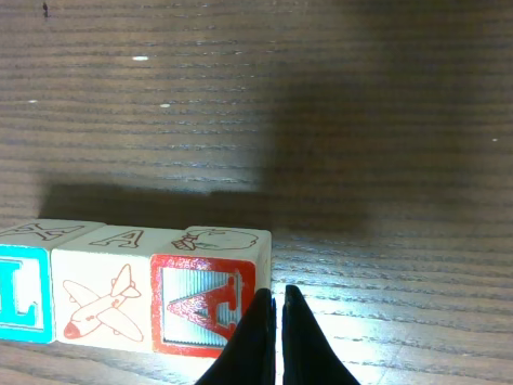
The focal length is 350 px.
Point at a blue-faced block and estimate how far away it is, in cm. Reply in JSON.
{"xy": [4, 256], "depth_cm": 10.1}
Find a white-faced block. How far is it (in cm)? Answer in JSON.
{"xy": [100, 264], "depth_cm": 9.9}
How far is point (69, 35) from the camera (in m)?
0.12
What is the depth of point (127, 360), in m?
0.14
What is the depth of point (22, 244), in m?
0.10
